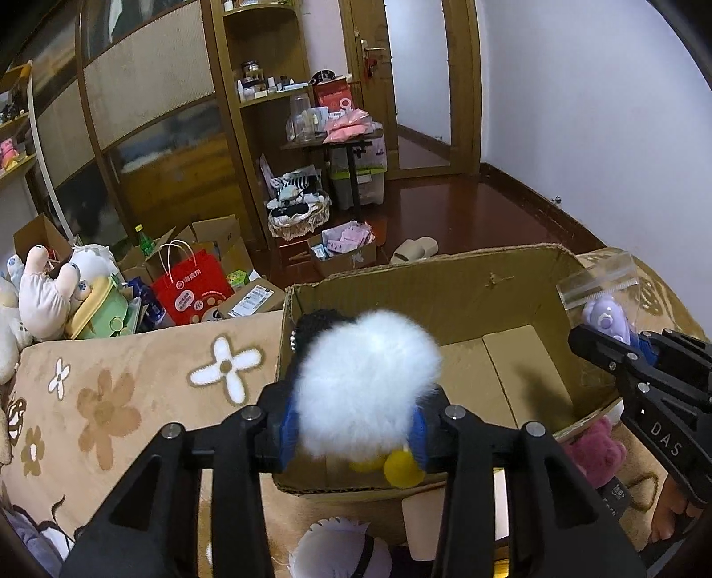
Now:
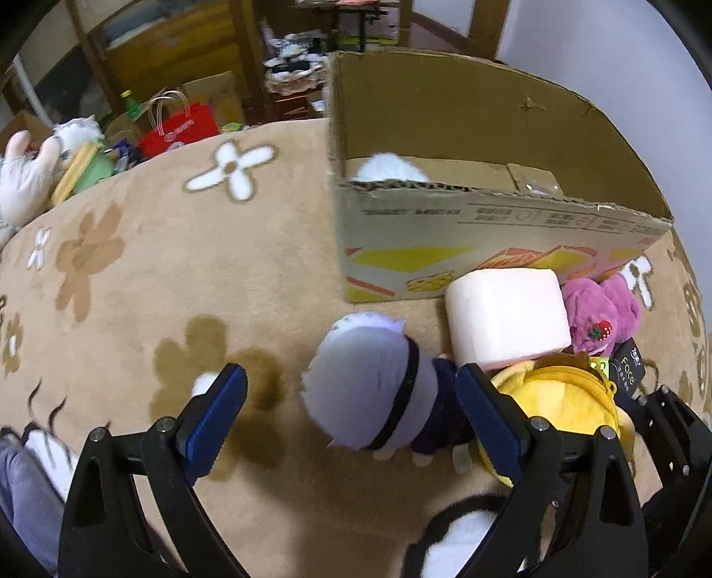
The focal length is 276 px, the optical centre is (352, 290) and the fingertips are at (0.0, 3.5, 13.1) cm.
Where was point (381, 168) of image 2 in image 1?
[334, 412]
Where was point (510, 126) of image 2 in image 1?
[478, 307]
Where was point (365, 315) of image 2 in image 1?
[334, 520]
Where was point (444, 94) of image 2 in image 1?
[405, 301]
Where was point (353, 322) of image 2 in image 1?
[324, 526]
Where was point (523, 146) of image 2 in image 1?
[497, 314]
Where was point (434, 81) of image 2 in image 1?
[392, 293]
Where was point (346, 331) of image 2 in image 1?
[318, 535]
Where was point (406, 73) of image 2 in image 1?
[362, 290]
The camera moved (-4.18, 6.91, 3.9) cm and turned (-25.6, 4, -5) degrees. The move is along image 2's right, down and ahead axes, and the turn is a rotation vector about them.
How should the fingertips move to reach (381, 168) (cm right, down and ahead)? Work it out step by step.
In image 1: (334, 412)
Lens distortion: too large to triangulate
Depth ≈ 15.9 cm
Right of the camera ≈ 1.8 cm
Down from the camera ≈ -7.6 cm
Offset = (right, down, depth) - fingertips = (1.8, -7.6, 15.9) - (0.0, 3.5, 13.1) = (1.8, -11.1, 2.8) cm
Would the fingertips close on that exact spot? no
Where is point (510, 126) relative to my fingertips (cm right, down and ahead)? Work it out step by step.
In image 1: (478, 307)
Lens distortion: too large to triangulate
Depth ≈ 18.7 cm
Right of the camera ≈ 14.4 cm
Down from the camera ≈ -14.9 cm
Offset = (right, down, depth) - fingertips = (14.4, -14.9, 18.7) - (0.0, 3.5, 13.1) = (14.4, -18.4, 5.6) cm
Would the fingertips close on that exact spot? no
